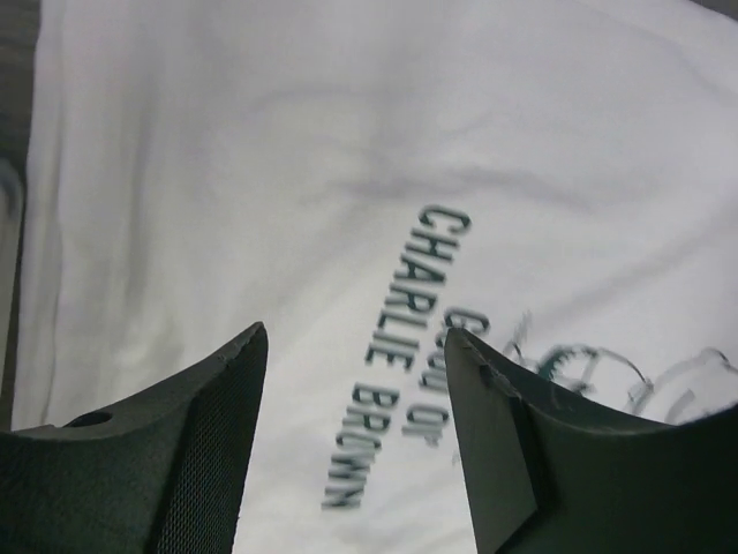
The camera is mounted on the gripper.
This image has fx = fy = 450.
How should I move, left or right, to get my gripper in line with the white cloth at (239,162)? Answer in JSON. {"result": "left"}
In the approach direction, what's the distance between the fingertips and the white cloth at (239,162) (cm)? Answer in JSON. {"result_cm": 9.9}
